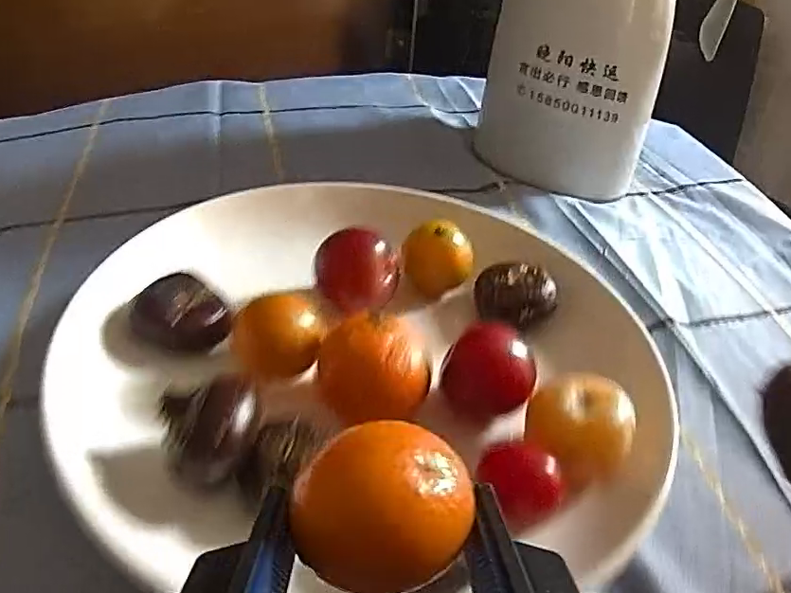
Q1. From the camera's view, does putting your hand on the right side of the dark chestnut-like fruit @ (177, 314) and pushing move the dark chestnut-like fruit @ (177, 314) toward the large orange @ (383, 507)?
A1. no

Q2. If you read the image row by row starting at the bottom edge, which of the large orange @ (383, 507) or the dark chestnut-like fruit @ (177, 314) comes up first?
A2. the large orange

Q3. A gripper sweeps horizontally across the image from the left edge to the right edge. Which does it pass first, the dark chestnut-like fruit @ (177, 314) or the large orange @ (383, 507)?
A3. the dark chestnut-like fruit

Q4. If the image is read out row by row starting from the top, is the dark chestnut-like fruit @ (177, 314) reached before the white jug?
A4. no

Q5. By the rule that equal-sized things look smaller with distance, which of two equal-sized objects at these positions would seem smallest, the dark chestnut-like fruit @ (177, 314) or the large orange @ (383, 507)?
A5. the dark chestnut-like fruit

